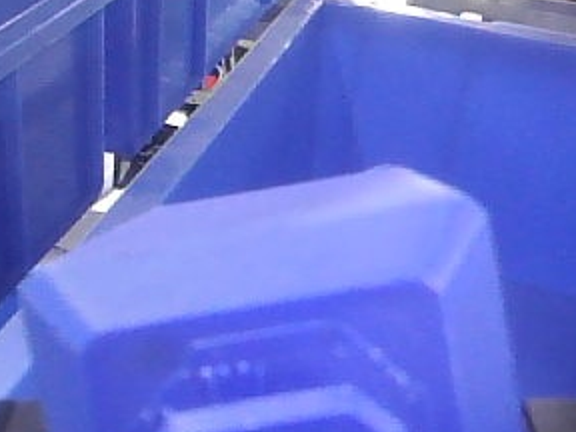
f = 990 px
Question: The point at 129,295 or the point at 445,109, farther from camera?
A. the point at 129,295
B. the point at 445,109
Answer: B. the point at 445,109

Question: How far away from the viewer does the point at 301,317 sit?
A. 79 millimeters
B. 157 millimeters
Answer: A. 79 millimeters

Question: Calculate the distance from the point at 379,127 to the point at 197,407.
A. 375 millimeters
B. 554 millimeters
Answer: B. 554 millimeters

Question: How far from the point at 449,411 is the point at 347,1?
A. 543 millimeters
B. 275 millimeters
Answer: A. 543 millimeters

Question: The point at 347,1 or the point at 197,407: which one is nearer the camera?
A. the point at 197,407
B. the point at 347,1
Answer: A. the point at 197,407

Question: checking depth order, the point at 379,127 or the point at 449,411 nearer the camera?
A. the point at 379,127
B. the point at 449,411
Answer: B. the point at 449,411

